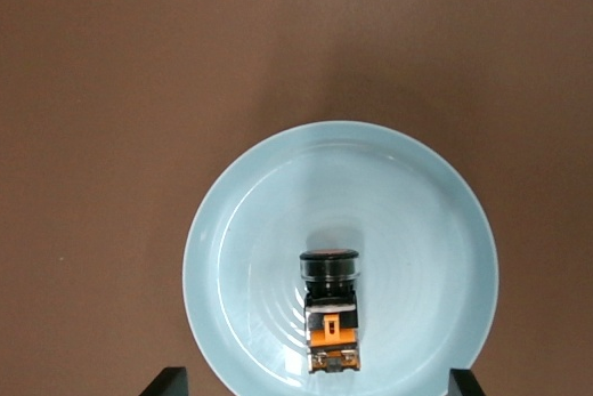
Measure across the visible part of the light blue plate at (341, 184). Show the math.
Physical size ≈ 18.6 cm
Edges: (229, 388), (451, 166)
Apparent size = √((451 − 229)² + (388 − 166)²) = 314 px
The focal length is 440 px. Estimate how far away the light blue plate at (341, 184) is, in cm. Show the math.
Distance from the camera = focal length × physical size ÷ apparent size = 440 × 18.6 ÷ 314 = 26.1 cm
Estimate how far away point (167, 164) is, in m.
0.276
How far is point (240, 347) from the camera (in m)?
0.272
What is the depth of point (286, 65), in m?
0.273
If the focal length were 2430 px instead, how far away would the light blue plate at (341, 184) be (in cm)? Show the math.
Distance from the camera = focal length × physical size ÷ apparent size = 2430 × 18.6 ÷ 314 = 143.9 cm
